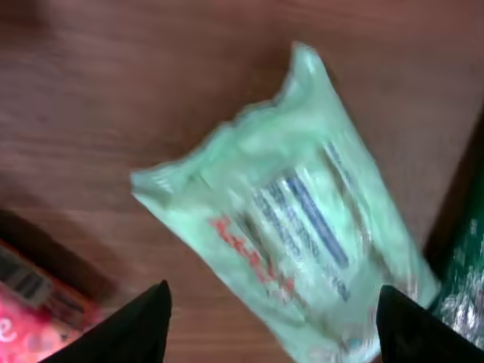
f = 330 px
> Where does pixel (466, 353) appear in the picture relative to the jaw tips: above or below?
below
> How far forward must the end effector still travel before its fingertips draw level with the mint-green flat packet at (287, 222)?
30 millimeters
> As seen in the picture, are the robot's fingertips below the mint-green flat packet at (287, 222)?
yes
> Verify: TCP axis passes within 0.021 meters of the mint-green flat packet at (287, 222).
yes
